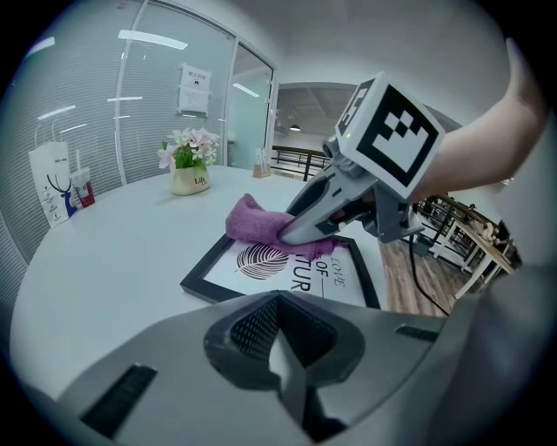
Query: Give me the depth of point (x=271, y=237).
A. 17.1 centimeters
B. 9.5 centimeters
C. 30.6 centimeters
Result: A. 17.1 centimeters
Query: Seen from the camera, which is farther off, point (x=339, y=153) or point (x=392, y=179)?
A. point (x=392, y=179)
B. point (x=339, y=153)
Result: B. point (x=339, y=153)
Query: Find the distance between point (x=314, y=261) and the camera.
A. 8.4 centimeters
B. 16.6 centimeters
Result: B. 16.6 centimeters
